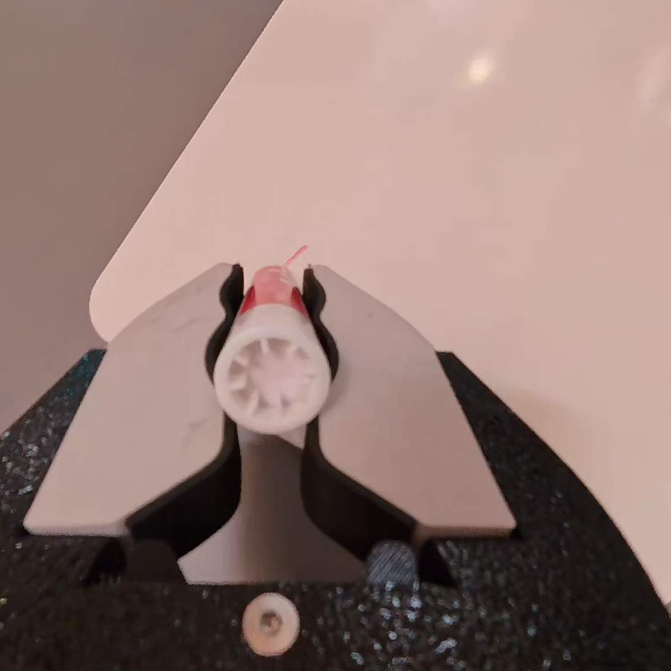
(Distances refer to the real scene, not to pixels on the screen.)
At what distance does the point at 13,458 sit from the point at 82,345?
12.7 cm

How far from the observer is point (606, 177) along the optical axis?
201 mm

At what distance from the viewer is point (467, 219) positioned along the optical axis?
196mm

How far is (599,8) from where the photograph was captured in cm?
22.5

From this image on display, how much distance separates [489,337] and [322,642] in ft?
0.49

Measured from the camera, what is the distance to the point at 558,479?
0.247 feet

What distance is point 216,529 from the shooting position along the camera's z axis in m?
0.07

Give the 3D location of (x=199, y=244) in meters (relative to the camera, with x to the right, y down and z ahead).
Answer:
(-0.061, -0.040, 0.191)

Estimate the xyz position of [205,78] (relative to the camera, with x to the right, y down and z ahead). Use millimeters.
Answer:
(-66, -129, 215)

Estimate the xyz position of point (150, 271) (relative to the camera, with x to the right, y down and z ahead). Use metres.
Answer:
(-0.081, -0.028, 0.187)

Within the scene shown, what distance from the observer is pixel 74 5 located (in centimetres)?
22.9

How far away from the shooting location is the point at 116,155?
20.3cm

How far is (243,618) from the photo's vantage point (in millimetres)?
51

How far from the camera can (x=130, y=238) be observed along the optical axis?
0.628 ft
